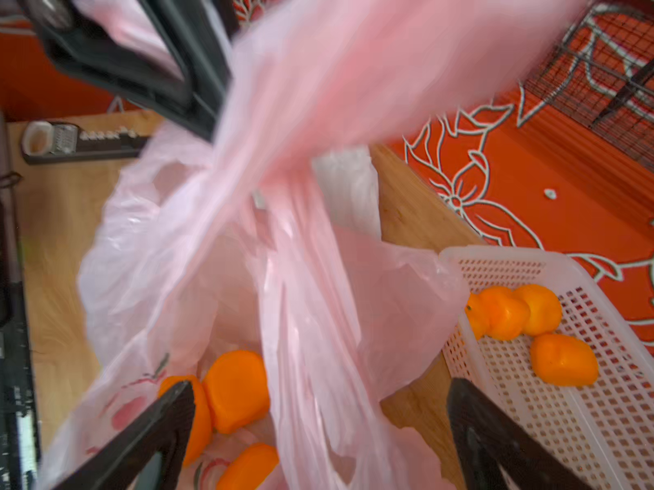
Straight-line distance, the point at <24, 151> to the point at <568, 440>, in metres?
Roughly 0.905 metres.
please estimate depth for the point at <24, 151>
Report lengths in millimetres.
I'd say 427 millimetres.
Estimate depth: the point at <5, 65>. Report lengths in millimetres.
Close to 443 millimetres.
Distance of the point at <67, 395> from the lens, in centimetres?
28.6 centimetres or so.
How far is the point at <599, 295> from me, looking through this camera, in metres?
Somewhere near 0.418 metres.
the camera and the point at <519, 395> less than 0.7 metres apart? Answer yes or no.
yes
